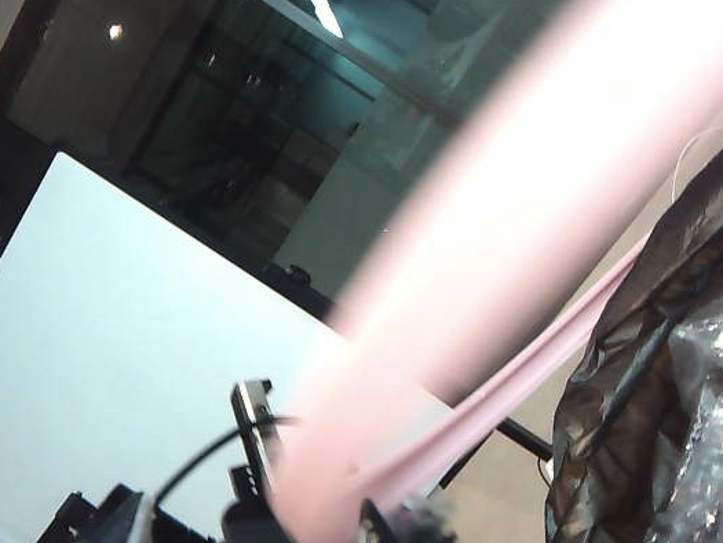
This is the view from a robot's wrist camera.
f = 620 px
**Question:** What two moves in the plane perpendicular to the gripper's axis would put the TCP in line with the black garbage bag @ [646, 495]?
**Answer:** right: 11.4 centimeters, down: 8.4 centimeters

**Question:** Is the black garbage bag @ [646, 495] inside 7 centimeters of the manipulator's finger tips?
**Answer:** no

